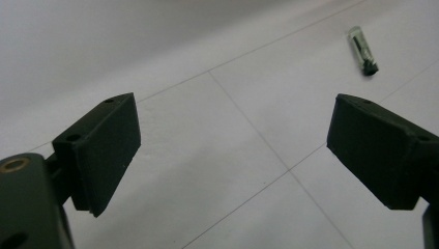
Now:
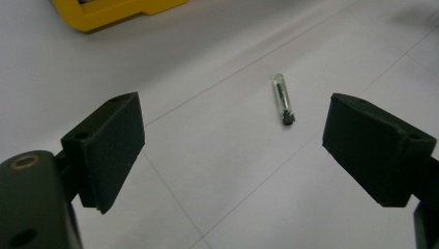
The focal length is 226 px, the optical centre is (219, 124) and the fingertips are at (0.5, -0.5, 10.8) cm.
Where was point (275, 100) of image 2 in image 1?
[353, 51]
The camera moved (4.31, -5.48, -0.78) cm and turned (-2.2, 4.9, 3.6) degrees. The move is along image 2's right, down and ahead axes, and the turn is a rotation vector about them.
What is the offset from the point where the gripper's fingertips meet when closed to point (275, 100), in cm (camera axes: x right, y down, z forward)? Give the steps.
Same point in image 1: (353, 51)
Lens distortion: small
Corrected for the turn = (353, 51) rotated by (2.2, -4.9, -3.6) degrees = (325, 37)
Shift in y = 37 − 100 = -63 px
Pixels from centre = 37 − 124 = -87 px
Depth = (focal length × move down − pixels from centre × move ahead) ÷ shift = (226 × (-5.48) − (-87) × (-0.78)) ÷ (-63) = (-1238.48 − 67.86) ÷ (-63) = -1306.34 ÷ (-63) = 20.7 cm
Right of the camera = (x − centre x) × depth ÷ focal length = (275 − 219) × 20.7 ÷ 226 = 5.1 cm
Down from the camera = (y − centre y) × depth ÷ focal length = (100 − 124) × 20.7 ÷ 226 = -2.2 cm
From the fingertips = (right, down, depth) − fingertips = (5.1, -2.2, 20.7) − (0.5, -0.5, 10.8) = (4.6, -1.7, 9.9) cm
Is that point where the fingertips would close? no
